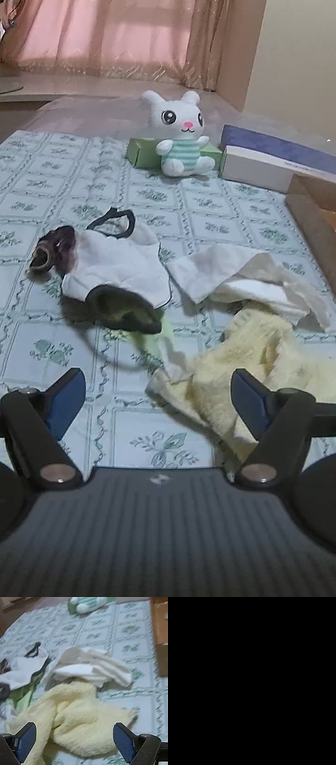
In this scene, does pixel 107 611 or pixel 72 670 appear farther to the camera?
pixel 107 611

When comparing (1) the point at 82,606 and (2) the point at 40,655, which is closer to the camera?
(2) the point at 40,655

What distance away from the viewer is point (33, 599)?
5.144 feet

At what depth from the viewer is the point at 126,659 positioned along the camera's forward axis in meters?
0.375

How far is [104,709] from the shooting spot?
0.287m

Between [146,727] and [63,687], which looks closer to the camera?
[146,727]

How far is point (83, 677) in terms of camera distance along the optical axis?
335 millimetres

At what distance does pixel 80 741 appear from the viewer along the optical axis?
0.789 ft

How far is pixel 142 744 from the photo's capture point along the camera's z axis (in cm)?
9.8

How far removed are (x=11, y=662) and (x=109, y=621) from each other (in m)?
0.309

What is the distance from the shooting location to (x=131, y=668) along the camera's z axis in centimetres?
35.0

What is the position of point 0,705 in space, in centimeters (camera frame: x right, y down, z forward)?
(-18.5, 5.4, 39.6)

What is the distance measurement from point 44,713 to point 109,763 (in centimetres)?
11.2

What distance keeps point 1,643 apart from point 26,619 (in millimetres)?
187

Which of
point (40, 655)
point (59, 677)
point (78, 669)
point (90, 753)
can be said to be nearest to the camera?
point (90, 753)

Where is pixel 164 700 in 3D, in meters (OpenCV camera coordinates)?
(0.121, 0.030, 0.270)

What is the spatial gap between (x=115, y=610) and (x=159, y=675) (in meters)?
0.353

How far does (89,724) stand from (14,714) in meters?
0.145

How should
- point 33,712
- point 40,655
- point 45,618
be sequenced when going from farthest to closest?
point 45,618 > point 40,655 > point 33,712

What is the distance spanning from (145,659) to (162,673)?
0.203 feet

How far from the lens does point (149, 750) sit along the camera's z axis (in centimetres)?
8.4

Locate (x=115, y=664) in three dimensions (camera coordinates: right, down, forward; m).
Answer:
(0.053, -0.028, 0.323)

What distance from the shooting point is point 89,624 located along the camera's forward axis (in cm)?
56.1
